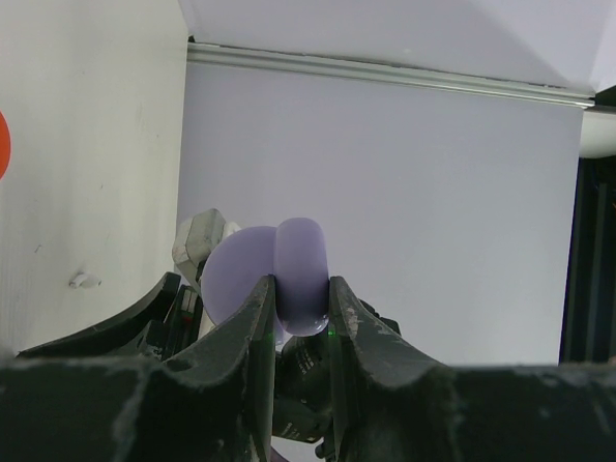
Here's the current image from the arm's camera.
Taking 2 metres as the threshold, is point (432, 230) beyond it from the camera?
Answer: no
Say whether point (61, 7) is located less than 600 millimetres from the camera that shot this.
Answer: yes
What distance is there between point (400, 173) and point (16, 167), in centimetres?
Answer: 76.2
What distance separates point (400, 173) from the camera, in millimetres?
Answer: 901
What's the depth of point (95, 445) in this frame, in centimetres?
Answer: 3.0
